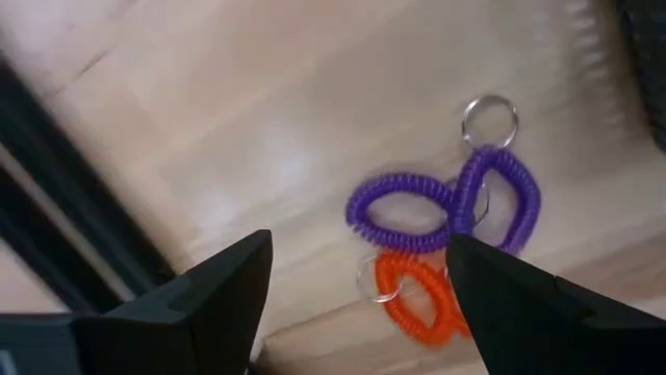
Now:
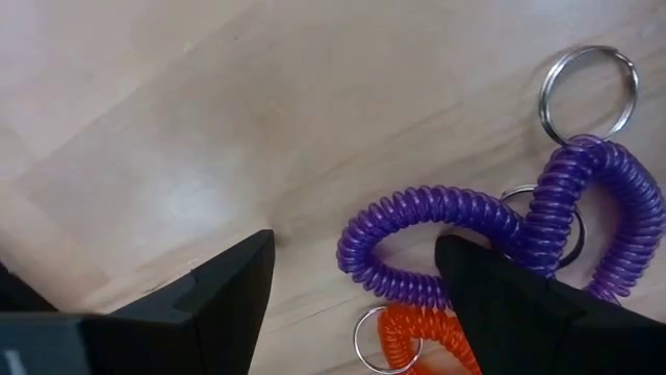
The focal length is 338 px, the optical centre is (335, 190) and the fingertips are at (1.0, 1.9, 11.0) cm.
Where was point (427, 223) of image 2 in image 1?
[399, 191]
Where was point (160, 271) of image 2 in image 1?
[233, 229]
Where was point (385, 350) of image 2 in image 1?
[376, 280]
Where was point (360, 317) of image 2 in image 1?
[360, 256]
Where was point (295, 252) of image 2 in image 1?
[320, 212]
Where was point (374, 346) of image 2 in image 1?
[370, 280]
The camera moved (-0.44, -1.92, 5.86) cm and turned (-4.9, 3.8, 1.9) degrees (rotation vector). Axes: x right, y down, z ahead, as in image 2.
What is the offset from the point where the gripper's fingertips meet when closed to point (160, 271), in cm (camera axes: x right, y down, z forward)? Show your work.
Same point in image 1: (233, 229)
Lens distortion: small
Without the rotation = (233, 229) rotated by (4.9, -3.8, -1.9) degrees = (210, 204)
Disparity in y = 204 − 271 = -67 px
Pixels from centre = 204 − 190 = 14 px
Depth = (focal length × move down − pixels from centre × move ahead) ÷ disparity = (338 × (-1.92) − 14 × 5.86) ÷ (-67) = (-648.96 − 82.04) ÷ (-67) = -731 ÷ (-67) = 10.9 cm
Right of the camera = (x − centre x) × depth ÷ focal length = (160 − 335) × 10.9 ÷ 338 = -5.6 cm
Down from the camera = (y − centre y) × depth ÷ focal length = (271 − 190) × 10.9 ÷ 338 = 2.6 cm
Offset = (right, down, depth) − fingertips = (-5.6, 2.6, 10.9) − (1.0, 1.9, 11.0) = (-6.6, 0.7, -0.1) cm
If I closed now, would that point be between the fingertips? no
